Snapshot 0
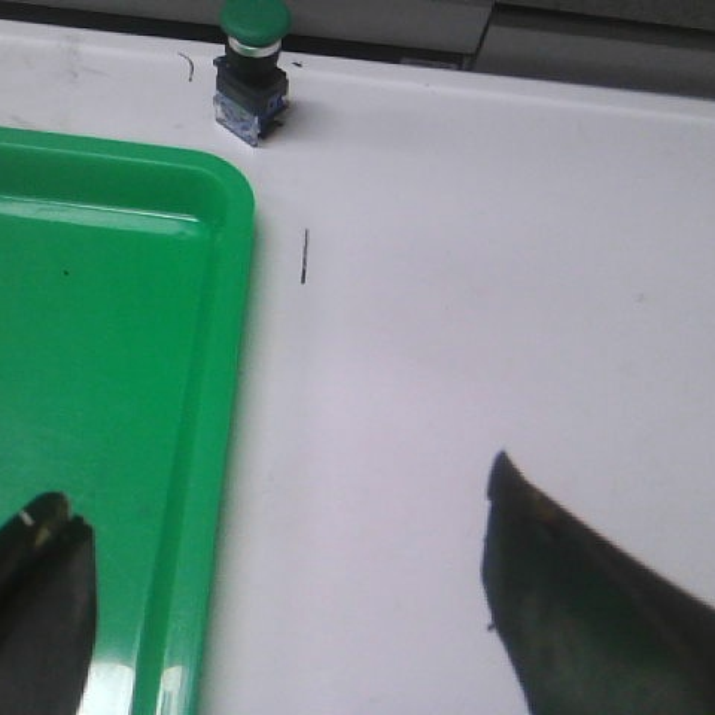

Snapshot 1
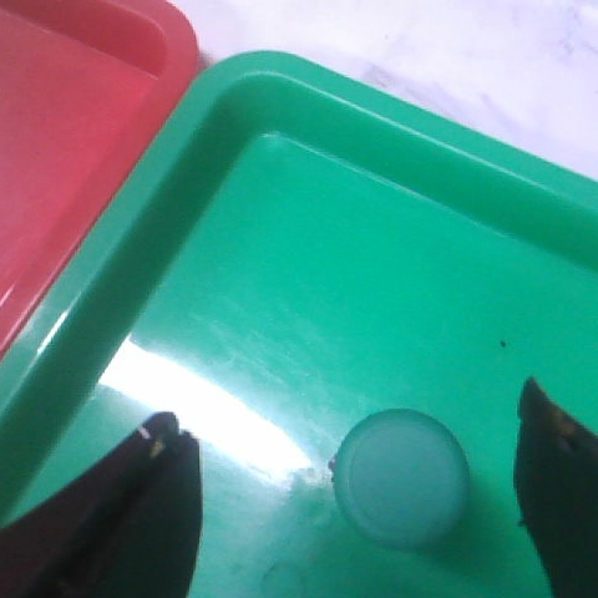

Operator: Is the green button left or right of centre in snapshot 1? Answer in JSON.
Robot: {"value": "right"}
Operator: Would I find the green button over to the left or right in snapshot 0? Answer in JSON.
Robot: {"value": "left"}
